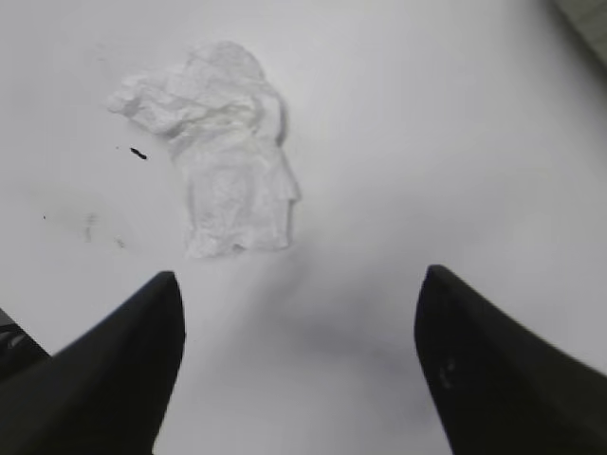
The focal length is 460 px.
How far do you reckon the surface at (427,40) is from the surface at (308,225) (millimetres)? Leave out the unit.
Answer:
102
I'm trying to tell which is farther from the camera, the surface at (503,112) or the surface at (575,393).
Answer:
surface at (503,112)
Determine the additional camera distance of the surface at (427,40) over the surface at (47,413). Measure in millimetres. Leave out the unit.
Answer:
151
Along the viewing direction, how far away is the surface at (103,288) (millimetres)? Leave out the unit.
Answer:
243
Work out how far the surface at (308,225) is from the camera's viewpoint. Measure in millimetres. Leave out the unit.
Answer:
229
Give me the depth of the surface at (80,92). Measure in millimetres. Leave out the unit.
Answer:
234
